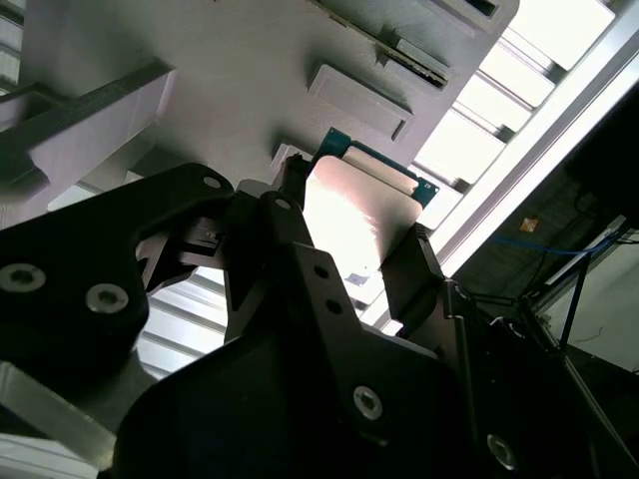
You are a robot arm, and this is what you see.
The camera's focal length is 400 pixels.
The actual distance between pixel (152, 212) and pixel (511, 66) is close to 8 in.
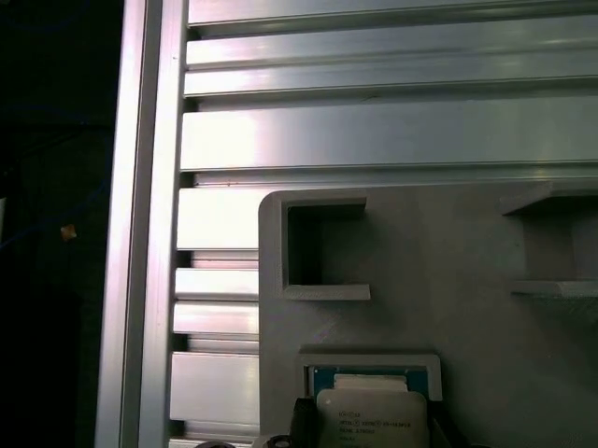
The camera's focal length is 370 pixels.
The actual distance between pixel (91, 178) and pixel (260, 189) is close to 45 in.
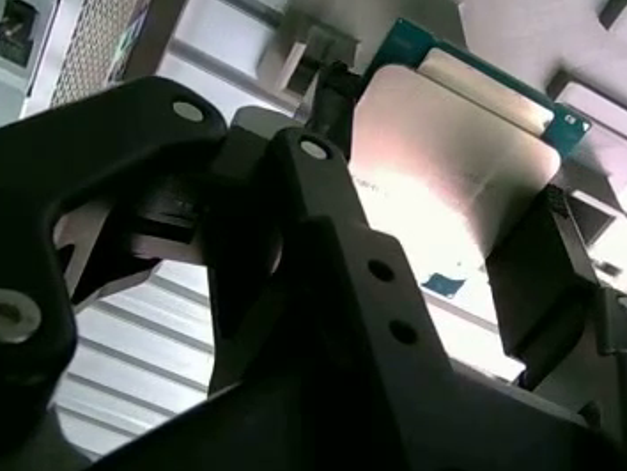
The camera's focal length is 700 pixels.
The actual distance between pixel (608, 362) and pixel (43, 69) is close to 7 in.
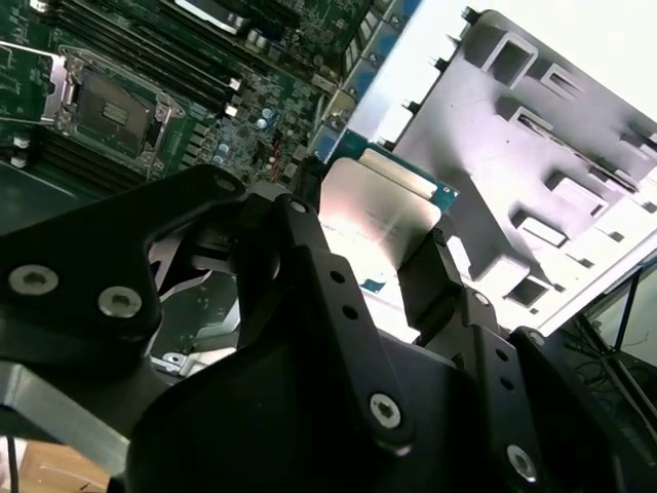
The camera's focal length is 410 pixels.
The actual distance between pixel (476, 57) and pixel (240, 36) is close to 7 in.
